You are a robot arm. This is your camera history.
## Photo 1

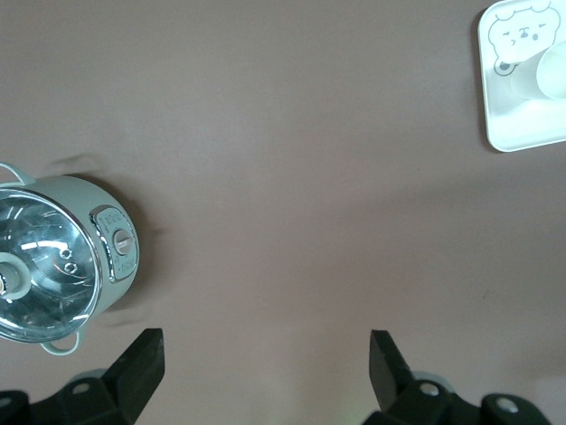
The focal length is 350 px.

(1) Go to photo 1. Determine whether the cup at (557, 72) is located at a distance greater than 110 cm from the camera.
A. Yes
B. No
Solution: B
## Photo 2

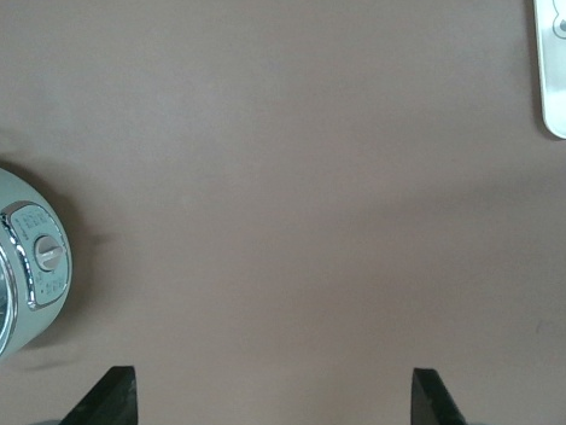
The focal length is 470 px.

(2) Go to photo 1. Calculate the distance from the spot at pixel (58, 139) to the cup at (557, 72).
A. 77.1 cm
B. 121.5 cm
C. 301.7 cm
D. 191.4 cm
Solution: A
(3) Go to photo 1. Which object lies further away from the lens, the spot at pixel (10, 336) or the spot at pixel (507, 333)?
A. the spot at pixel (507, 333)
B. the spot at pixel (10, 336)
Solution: A
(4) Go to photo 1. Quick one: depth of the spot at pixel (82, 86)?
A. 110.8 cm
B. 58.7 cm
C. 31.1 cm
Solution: B
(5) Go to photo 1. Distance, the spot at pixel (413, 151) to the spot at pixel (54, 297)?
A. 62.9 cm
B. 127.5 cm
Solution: A
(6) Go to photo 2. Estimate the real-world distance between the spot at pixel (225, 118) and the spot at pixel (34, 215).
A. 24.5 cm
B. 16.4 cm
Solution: A
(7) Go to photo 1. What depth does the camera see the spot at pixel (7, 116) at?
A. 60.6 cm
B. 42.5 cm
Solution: A
